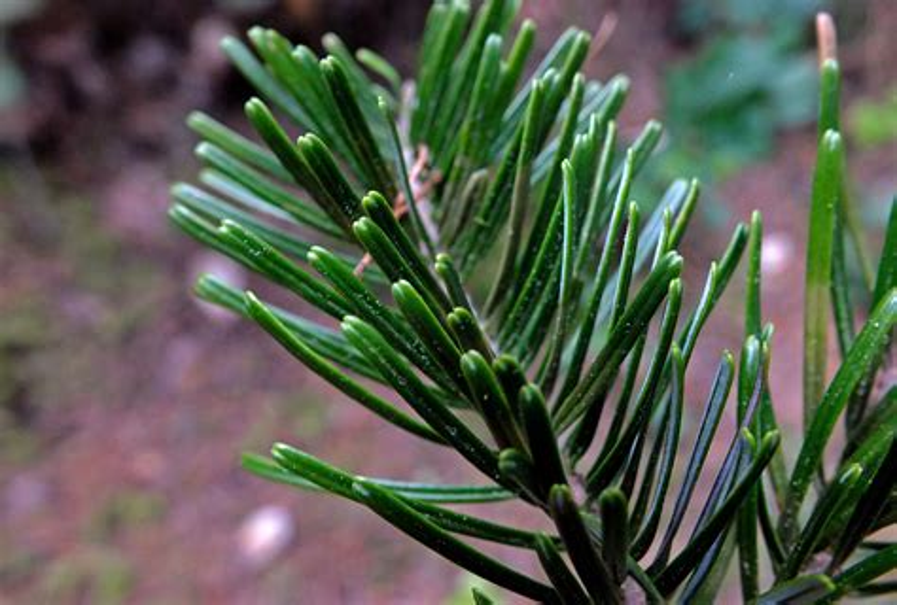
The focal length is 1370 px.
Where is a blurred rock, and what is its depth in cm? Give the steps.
Position in the image: (265, 535)
Edge pixels: (246, 562), (284, 509)
Size in the image = sqrt((284 - 246)**2 + (562 - 509)**2) = 65 px
Real size ~ 3.5 cm
Distance from the camera = focal length * real size / size in the image = 1370 * 3.5 / 65 = 73.8 cm
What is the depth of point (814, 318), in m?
0.339
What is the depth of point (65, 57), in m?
0.849
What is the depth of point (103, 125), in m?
0.869
